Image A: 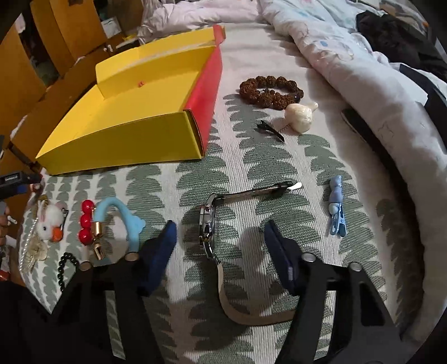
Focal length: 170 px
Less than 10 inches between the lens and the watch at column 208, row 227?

Yes.

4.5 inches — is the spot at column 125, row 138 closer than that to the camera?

No.

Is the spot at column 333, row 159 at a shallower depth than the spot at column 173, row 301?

No.

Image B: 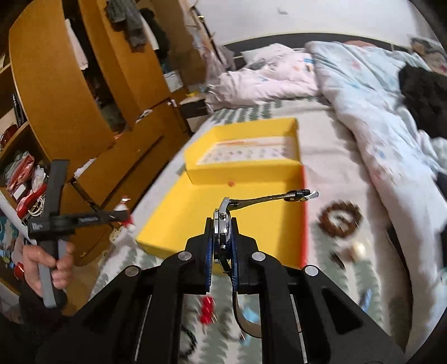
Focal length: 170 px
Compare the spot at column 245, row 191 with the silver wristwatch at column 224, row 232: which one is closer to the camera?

The silver wristwatch at column 224, row 232.

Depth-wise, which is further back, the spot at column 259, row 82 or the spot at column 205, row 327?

The spot at column 259, row 82.

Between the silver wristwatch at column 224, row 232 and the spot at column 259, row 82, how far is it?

37.2 inches.

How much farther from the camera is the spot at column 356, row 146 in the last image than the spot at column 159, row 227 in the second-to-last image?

9.6 inches.

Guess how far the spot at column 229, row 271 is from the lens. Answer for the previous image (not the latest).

4.6 inches.

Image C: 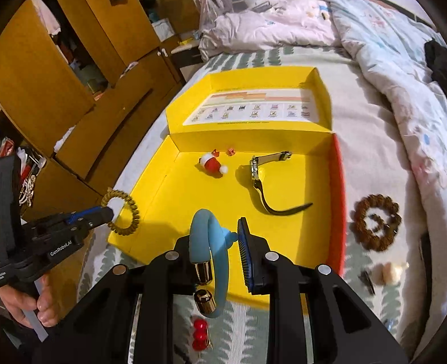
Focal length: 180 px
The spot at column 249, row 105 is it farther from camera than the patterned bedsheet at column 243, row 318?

Yes.

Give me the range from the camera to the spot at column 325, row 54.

18.2 inches.

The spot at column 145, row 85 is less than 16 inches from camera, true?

No.

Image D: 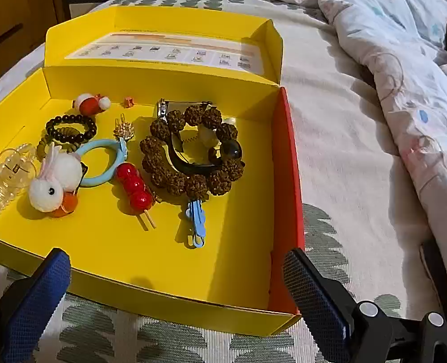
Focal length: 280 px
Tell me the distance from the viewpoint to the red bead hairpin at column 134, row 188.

8.7 inches.

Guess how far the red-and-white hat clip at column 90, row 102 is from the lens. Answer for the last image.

11.3 inches.

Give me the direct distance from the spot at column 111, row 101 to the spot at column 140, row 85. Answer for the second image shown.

11.4 inches.

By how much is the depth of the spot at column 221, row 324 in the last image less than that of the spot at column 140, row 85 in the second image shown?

41.7 inches.

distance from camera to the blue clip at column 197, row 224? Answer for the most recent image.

8.1 inches.

